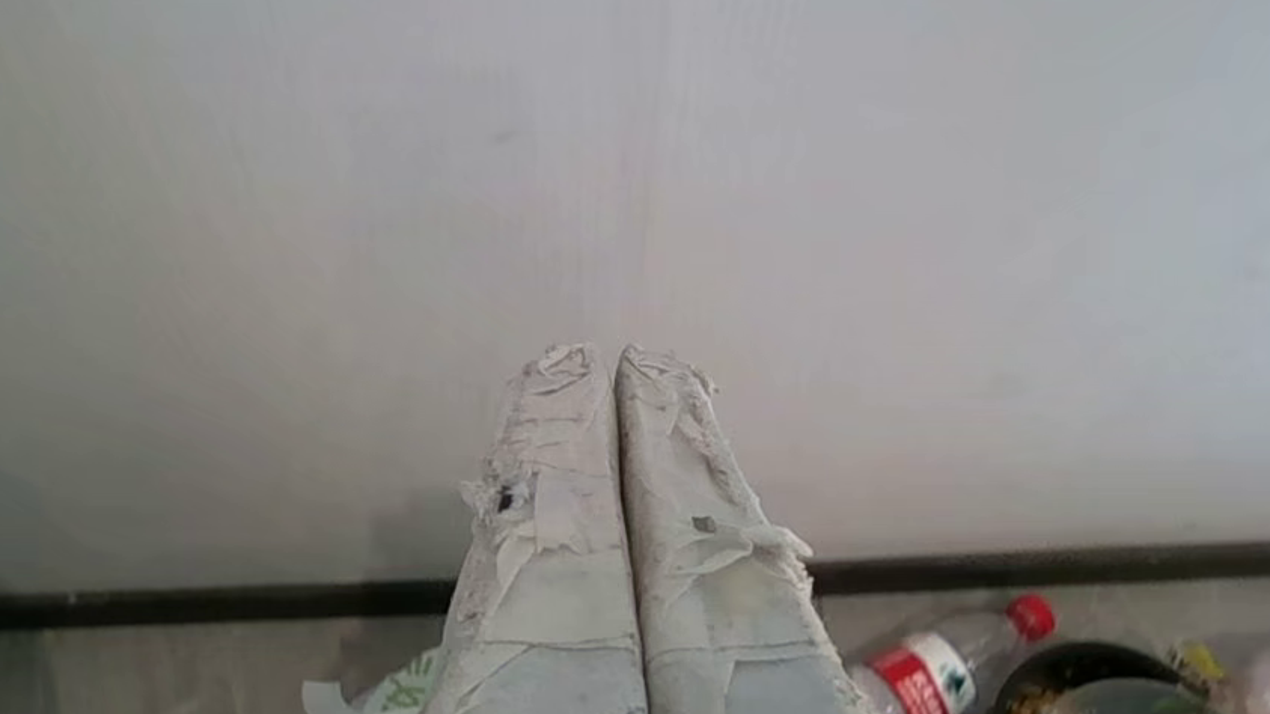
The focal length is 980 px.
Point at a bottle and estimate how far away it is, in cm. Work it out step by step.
Position in the image: (919, 678)
Edges: (939, 621), (976, 690)
Span in pixels = √((976 - 939)² + (690 - 621)²) = 78 px
Real span ≈ 5.4 cm
Depth = focal length × real span / span in pixels = 980 × 5.4 / 78 = 67.8 cm
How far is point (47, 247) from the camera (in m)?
0.437
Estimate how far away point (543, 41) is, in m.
0.355
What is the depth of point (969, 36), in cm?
35.9
